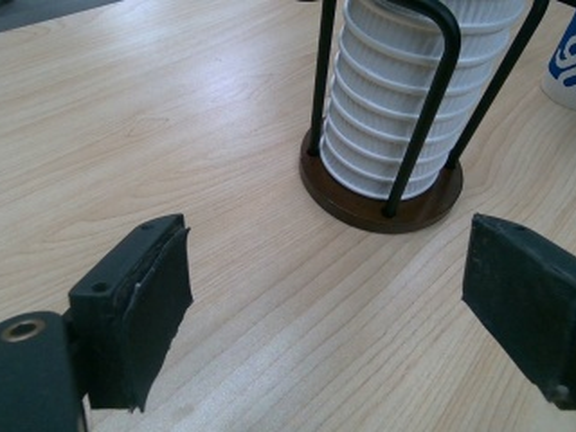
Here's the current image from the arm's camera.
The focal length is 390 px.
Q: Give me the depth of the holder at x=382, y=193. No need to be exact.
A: Roughly 9 inches.
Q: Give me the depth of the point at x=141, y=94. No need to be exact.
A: Roughly 12 inches.
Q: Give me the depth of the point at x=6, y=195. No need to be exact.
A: Roughly 9 inches.
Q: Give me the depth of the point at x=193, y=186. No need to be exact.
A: Roughly 10 inches.
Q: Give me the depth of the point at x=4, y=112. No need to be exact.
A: Roughly 11 inches.
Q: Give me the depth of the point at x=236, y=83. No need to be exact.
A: Roughly 12 inches.
